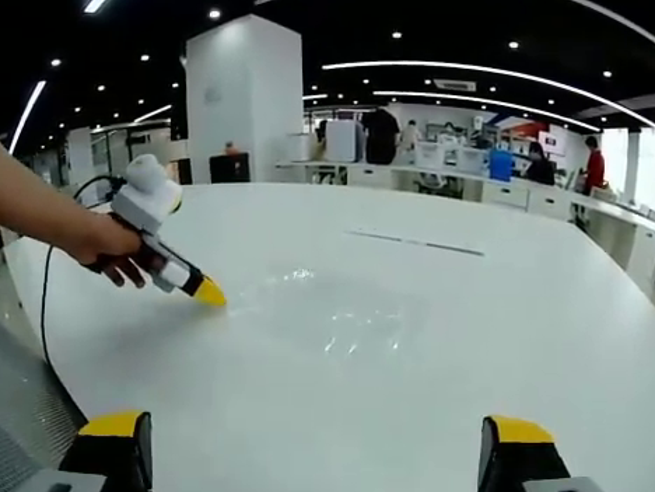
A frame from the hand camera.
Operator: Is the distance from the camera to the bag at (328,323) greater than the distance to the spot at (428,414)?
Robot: yep
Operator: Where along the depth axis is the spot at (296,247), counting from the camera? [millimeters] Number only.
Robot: 578
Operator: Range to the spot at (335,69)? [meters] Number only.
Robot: 3.98
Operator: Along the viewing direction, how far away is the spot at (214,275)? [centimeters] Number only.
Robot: 46
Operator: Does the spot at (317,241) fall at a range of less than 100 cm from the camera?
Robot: yep
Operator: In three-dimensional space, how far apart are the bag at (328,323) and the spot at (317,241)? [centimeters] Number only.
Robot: 29
